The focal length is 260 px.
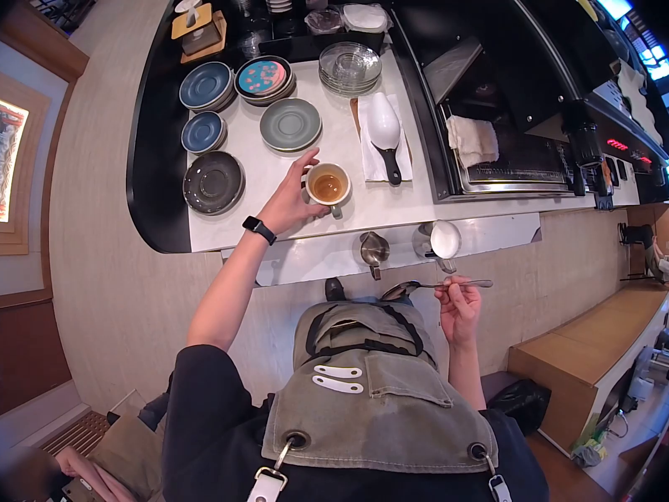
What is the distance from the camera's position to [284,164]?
0.55 m

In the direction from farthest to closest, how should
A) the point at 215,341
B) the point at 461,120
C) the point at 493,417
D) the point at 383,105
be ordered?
1. the point at 383,105
2. the point at 461,120
3. the point at 215,341
4. the point at 493,417

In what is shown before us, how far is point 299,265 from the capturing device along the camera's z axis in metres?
0.63

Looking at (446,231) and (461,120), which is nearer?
(461,120)

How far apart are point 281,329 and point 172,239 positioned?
1.05m

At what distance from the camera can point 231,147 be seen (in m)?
0.55

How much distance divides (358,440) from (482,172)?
49.1cm

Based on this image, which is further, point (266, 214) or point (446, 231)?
point (446, 231)

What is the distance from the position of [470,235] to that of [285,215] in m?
0.51

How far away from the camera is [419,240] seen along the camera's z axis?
0.64 m

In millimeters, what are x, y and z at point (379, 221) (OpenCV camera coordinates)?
(100, -65, 561)

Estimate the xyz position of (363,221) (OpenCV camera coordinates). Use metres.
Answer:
(0.064, -0.065, 0.560)

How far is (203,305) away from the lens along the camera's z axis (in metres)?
0.37

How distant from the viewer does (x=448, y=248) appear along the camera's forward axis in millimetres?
557

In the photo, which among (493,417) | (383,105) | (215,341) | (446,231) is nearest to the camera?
(493,417)

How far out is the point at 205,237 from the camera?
0.55m

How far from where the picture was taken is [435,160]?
0.47 m

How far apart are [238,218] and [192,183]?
5.61 inches

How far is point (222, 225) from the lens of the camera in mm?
550

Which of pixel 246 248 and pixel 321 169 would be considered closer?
pixel 246 248

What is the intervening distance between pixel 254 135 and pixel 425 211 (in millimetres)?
439

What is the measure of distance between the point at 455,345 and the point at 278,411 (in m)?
0.35

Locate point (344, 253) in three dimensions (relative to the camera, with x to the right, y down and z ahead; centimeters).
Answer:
(2.3, 0.7, 62.8)
